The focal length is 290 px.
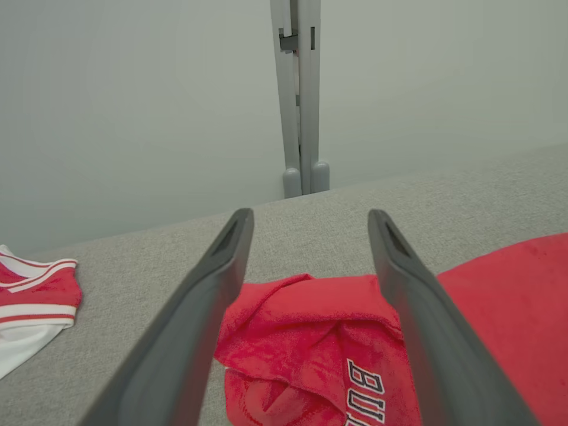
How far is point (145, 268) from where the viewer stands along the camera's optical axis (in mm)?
269

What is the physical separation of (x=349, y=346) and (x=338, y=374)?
0.017 metres

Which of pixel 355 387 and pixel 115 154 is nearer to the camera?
pixel 355 387

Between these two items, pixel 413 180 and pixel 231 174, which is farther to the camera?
pixel 231 174

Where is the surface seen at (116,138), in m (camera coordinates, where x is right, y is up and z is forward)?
(-0.281, 0.126, 0.491)

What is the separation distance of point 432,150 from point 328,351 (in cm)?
67.2

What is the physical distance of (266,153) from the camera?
582 millimetres

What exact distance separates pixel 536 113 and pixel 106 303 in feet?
3.319

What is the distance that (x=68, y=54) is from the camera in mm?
403

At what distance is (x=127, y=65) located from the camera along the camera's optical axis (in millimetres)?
430

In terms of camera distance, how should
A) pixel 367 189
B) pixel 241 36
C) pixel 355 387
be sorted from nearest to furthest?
pixel 355 387, pixel 367 189, pixel 241 36

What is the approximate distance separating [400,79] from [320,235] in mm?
447

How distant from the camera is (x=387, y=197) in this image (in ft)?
1.066

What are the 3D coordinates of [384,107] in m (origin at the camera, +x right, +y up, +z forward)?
(0.213, 0.222, 0.587)

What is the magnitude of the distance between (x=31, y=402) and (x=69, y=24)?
0.443m

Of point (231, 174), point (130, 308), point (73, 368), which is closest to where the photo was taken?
point (73, 368)

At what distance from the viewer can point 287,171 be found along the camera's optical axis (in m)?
0.619

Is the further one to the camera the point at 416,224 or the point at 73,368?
the point at 416,224

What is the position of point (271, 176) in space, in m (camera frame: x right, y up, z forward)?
(-0.026, 0.079, 0.619)

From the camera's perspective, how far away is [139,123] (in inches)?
19.12

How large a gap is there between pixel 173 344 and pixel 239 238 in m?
0.036

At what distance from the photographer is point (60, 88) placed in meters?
0.425

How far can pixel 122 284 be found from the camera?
25.6cm
